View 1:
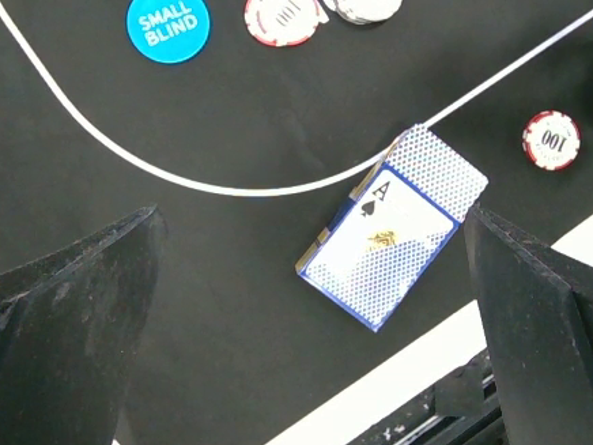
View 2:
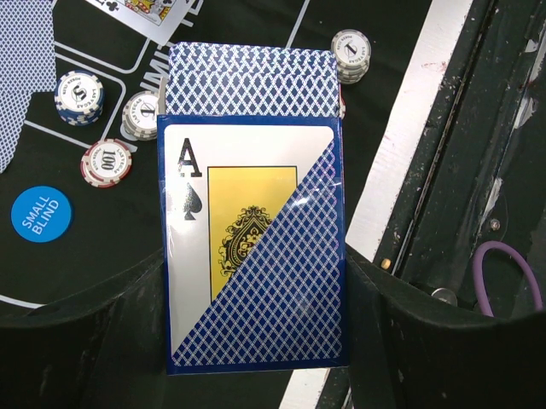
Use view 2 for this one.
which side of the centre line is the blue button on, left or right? Left
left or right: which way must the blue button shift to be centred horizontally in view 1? Right
